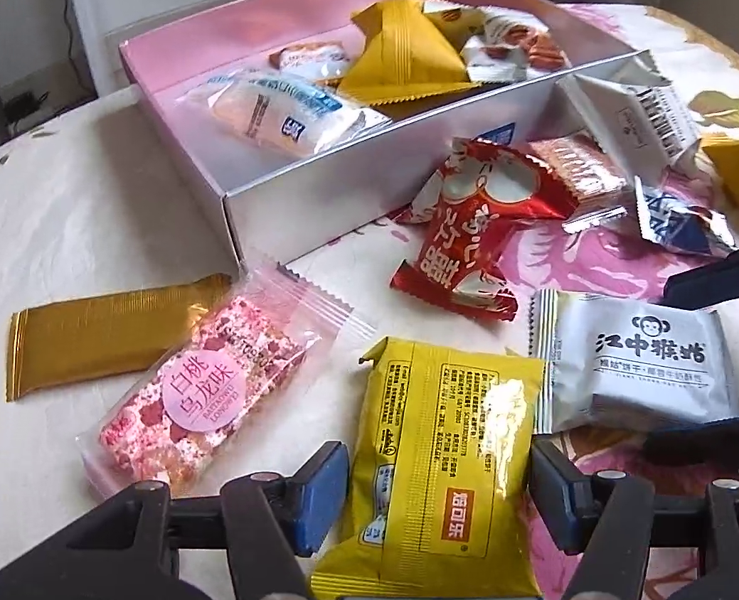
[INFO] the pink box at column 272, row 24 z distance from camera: 0.327 metres.
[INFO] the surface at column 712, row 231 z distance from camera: 0.202 metres.
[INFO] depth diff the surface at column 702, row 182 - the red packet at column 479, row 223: 0.072 metres.
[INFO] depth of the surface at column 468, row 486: 0.136 metres.
